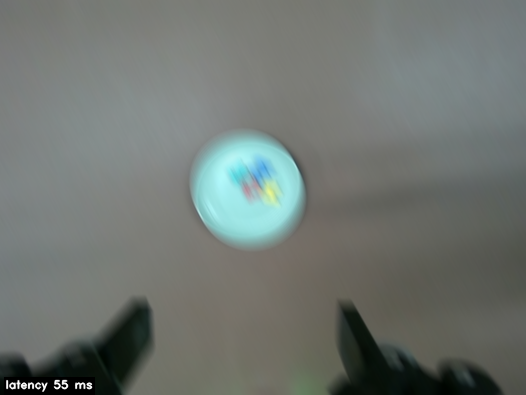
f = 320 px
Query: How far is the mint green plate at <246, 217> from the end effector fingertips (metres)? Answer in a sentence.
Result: The fingertips are 0.447 m from the mint green plate at <246, 217>.
